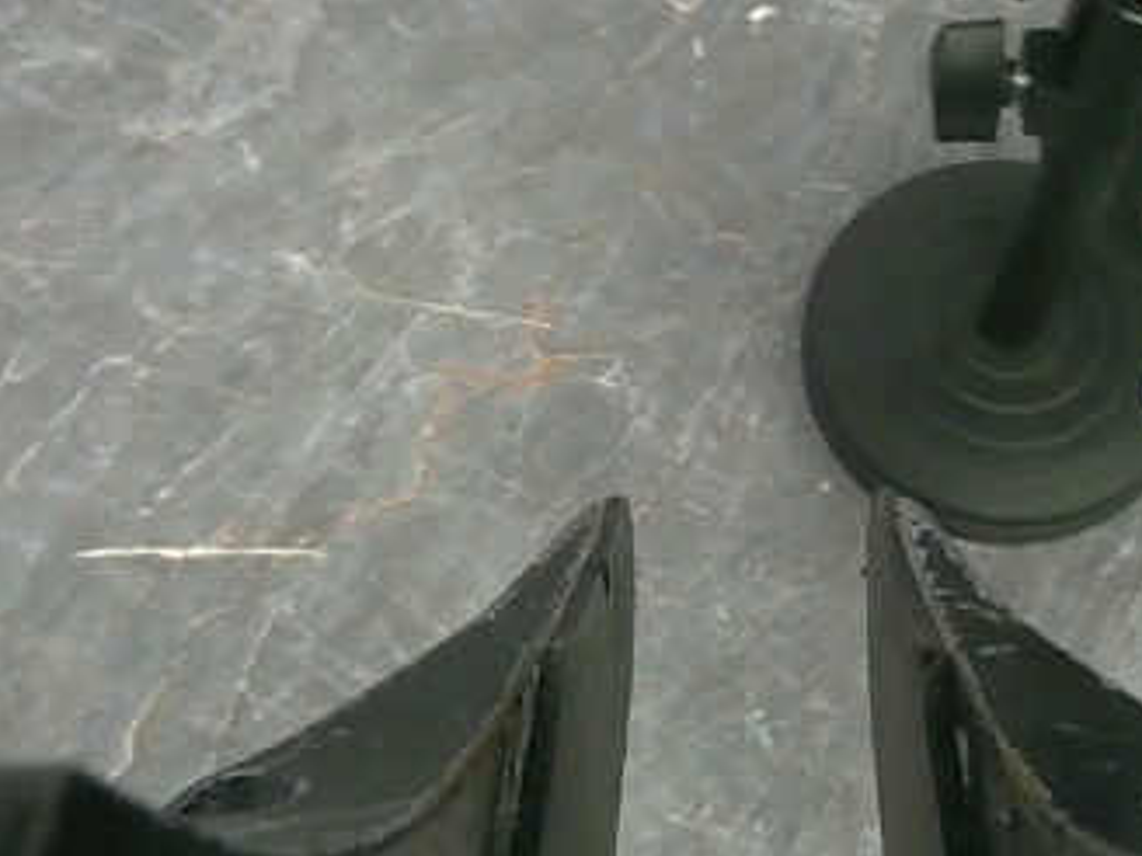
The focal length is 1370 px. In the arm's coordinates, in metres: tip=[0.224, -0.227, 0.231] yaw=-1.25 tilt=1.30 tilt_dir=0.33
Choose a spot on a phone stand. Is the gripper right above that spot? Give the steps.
Phone stand: pixel (990, 307)
Going straight down, the gripper lands at: (790, 781)
Error right in the picture ≈ 0.056 m
Error up in the picture ≈ 0.116 m
Picture right, in the arm's axes = (cos(yaw), sin(yaw)) = (cos(-1.25), sin(-1.25)) = (0.315, -0.949)
Picture up, in the arm's axes = (-sin(yaw), cos(yaw)) = (0.949, 0.315)
Move = error right × picture right + error up × picture up = 0.056 × (0.315, -0.949) + 0.116 × (0.949, 0.315) = (0.128, -0.017) m
New position = tip + move = (0.224, -0.227) + (0.128, -0.017) = (0.352, -0.244) m
Length of the move = √(0.128² + (-0.017)²) = 0.129 m
Lined up (within 0.02 m)? 0.129 ≥ 0.02, so no
